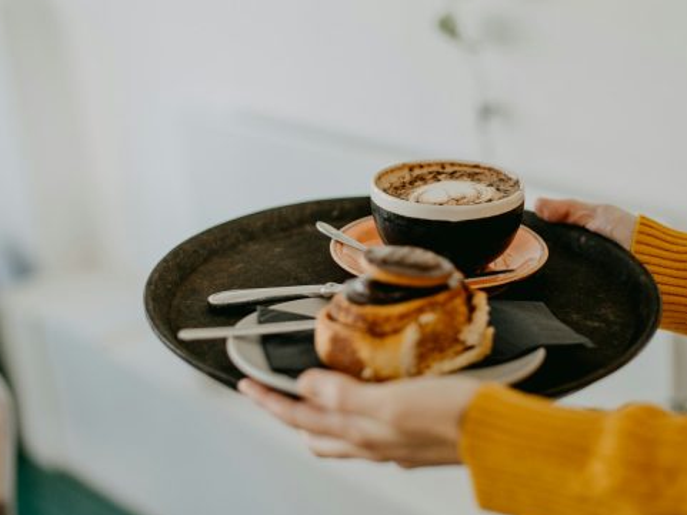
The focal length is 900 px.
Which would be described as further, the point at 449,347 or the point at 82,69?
the point at 82,69

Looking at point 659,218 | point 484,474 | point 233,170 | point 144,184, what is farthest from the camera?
point 144,184

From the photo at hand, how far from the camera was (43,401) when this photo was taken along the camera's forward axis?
236cm

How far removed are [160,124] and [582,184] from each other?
1.08 m

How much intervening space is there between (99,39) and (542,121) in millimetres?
1206

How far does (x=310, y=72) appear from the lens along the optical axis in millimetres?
1757

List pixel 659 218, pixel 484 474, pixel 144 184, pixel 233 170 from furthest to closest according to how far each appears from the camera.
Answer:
pixel 144 184
pixel 233 170
pixel 659 218
pixel 484 474

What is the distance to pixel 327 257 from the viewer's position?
0.86 m

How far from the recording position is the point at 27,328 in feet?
7.51

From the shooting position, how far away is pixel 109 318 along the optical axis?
2185 millimetres

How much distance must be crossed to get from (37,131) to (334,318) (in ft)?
6.25

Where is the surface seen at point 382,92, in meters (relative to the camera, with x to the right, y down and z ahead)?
(0.07, -0.31, 1.65)

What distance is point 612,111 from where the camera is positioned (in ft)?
4.43

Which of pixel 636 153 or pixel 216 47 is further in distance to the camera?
pixel 216 47

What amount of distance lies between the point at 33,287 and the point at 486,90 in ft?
4.70

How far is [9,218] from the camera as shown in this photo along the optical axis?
2.52 m

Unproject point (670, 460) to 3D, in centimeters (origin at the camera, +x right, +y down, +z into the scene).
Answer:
(20, 12, 53)

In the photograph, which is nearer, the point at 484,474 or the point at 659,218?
the point at 484,474

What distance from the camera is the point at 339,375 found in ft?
1.94

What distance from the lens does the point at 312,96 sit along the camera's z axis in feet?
5.84

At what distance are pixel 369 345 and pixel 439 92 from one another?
1.02 metres

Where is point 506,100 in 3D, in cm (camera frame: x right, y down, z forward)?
(27, -26, 148)

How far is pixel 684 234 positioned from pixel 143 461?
1.58 metres
